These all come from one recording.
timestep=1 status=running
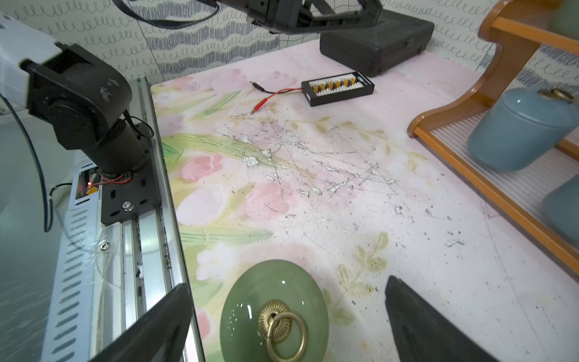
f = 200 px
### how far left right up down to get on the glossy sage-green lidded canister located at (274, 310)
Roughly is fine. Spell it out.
left by one centimetre, down by four centimetres

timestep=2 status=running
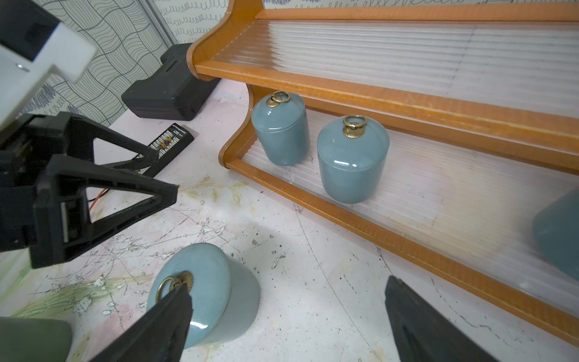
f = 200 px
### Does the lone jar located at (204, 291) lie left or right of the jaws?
left

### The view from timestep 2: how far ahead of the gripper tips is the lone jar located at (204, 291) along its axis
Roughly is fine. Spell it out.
five centimetres

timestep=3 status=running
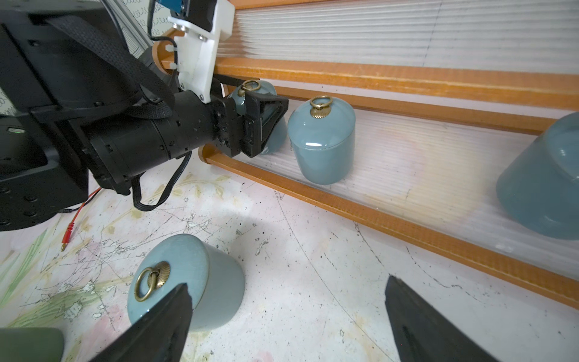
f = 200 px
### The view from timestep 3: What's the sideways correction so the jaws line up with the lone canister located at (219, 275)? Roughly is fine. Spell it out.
left by seven centimetres

